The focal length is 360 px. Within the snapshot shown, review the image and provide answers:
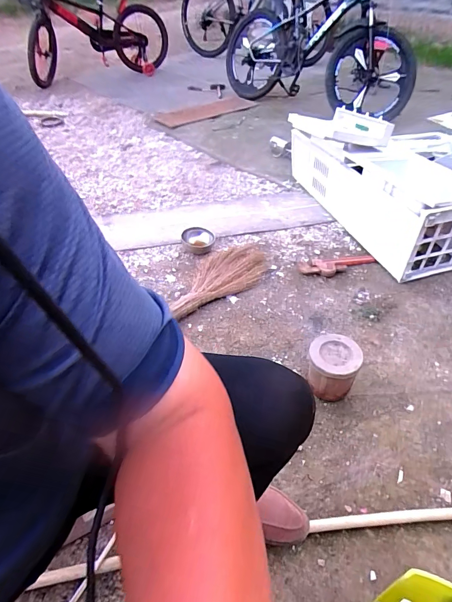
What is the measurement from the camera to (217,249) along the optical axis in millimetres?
1490

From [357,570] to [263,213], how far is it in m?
1.314

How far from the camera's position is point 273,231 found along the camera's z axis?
4.961 ft

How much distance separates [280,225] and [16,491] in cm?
141.6

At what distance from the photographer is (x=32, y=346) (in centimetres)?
17.3

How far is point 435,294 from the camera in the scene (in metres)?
1.177

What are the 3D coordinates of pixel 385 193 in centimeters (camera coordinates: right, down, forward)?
(53.7, -36.3, 120.6)

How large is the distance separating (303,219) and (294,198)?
0.683 feet

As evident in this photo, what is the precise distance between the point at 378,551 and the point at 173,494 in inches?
27.57

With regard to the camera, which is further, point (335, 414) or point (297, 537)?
point (335, 414)

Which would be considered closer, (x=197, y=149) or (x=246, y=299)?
(x=246, y=299)

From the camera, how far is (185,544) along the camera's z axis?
17.0cm

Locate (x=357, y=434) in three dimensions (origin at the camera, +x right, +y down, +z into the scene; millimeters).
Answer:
(316, 321, 845)

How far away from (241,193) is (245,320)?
0.873m

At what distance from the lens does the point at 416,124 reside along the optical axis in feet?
7.182

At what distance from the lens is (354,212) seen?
1.447 m

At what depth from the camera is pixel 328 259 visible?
52.30 inches

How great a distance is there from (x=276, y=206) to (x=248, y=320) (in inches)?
28.52

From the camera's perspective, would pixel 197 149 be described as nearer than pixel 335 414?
No

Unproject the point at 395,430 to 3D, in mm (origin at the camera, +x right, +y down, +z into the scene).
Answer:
(408, 311, 847)

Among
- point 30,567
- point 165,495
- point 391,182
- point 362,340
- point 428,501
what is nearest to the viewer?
point 165,495

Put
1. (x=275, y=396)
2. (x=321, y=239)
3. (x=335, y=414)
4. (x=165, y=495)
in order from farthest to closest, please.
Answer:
(x=321, y=239) → (x=335, y=414) → (x=275, y=396) → (x=165, y=495)

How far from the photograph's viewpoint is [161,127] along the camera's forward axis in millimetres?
2616
